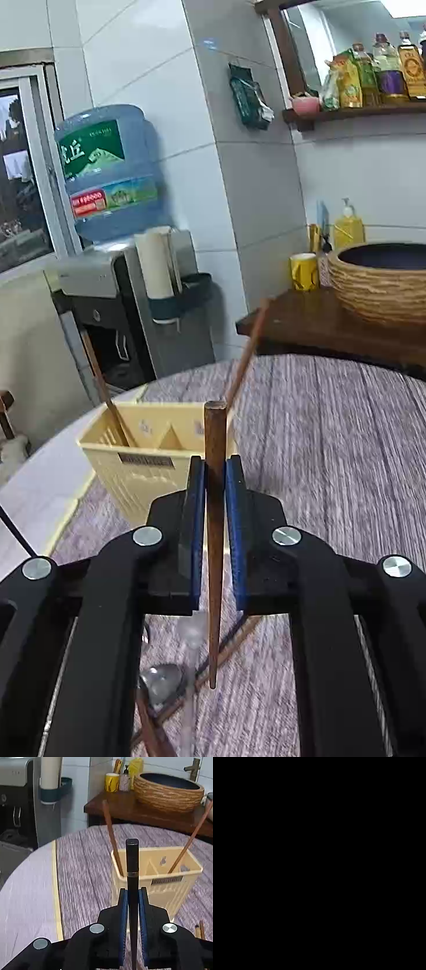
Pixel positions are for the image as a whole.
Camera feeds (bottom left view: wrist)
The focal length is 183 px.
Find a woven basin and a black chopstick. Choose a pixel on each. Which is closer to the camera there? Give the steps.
Woven basin: pixel (169, 792), depth ≈ 78.6 cm
Black chopstick: pixel (132, 867), depth ≈ 10.5 cm
Depths: 10.5 < 78.6
Answer: black chopstick
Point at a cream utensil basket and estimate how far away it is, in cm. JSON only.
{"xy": [171, 885], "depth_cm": 28.1}
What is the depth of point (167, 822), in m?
0.82
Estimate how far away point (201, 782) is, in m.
1.13
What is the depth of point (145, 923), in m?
0.08
